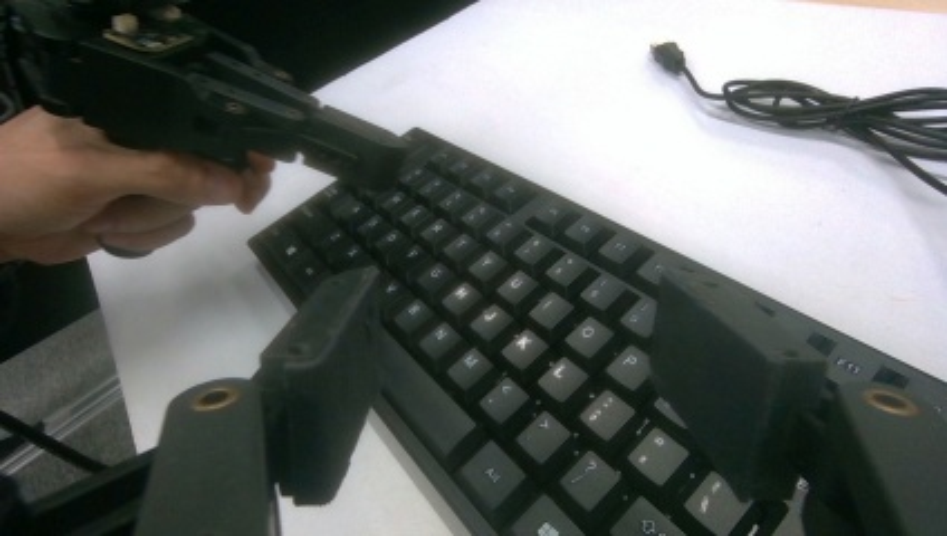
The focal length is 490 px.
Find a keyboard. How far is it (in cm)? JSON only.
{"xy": [523, 412], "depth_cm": 16.3}
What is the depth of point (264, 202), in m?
0.326
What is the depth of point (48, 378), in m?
1.214
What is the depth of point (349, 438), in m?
0.077
